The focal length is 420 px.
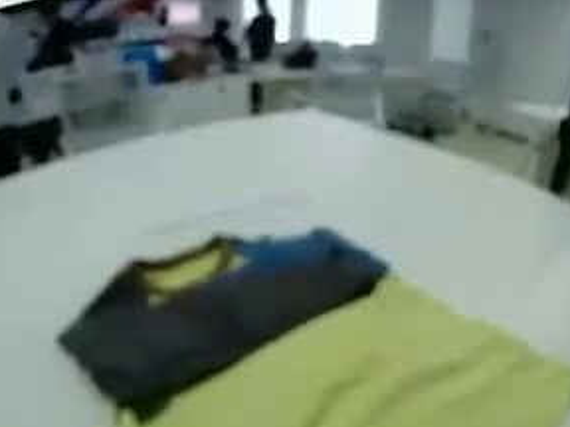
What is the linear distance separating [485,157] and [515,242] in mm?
3684

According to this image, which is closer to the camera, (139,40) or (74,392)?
(74,392)

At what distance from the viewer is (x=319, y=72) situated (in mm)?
2594

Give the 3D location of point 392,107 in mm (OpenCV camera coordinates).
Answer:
(915, -956, 3550)

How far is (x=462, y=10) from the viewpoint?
13.277 feet

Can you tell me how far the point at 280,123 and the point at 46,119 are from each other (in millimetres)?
1445

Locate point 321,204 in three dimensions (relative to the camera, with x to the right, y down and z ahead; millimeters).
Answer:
(58, -15, 674)

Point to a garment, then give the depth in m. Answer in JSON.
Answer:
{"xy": [307, 414], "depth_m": 0.291}

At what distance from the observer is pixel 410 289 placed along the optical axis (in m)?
0.445

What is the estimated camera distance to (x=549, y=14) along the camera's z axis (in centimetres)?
379.4

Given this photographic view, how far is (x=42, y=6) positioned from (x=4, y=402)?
20.133ft

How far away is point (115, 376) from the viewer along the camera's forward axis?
310 mm

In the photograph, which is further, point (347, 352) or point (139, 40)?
point (139, 40)

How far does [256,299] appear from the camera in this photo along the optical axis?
1.405 ft

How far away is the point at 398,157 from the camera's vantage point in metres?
0.932

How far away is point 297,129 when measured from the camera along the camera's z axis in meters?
1.151

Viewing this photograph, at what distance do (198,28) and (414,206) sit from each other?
5.398 m

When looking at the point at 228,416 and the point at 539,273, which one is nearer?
the point at 228,416
